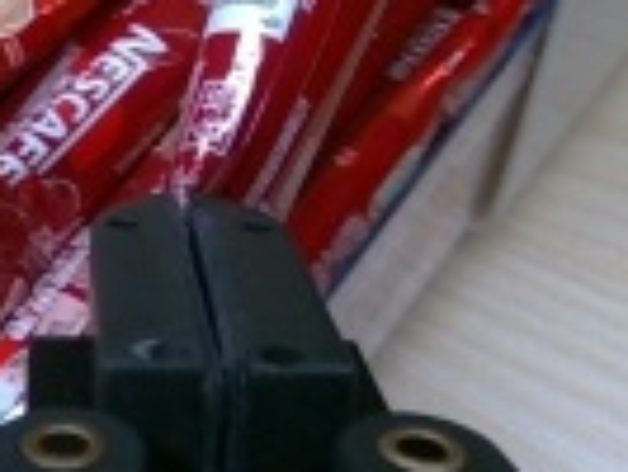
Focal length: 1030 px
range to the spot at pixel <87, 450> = 6.9 centimetres
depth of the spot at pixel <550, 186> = 25.4 centimetres
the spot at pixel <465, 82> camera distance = 16.7 centimetres
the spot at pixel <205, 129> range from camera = 11.5 centimetres
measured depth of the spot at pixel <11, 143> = 17.0 centimetres
